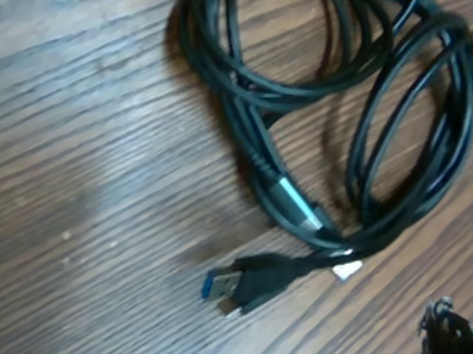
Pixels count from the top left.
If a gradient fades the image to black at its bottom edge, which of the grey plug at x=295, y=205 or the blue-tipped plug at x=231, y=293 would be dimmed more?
The blue-tipped plug.

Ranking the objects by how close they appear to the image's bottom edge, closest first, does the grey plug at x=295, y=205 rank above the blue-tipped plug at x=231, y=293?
No.

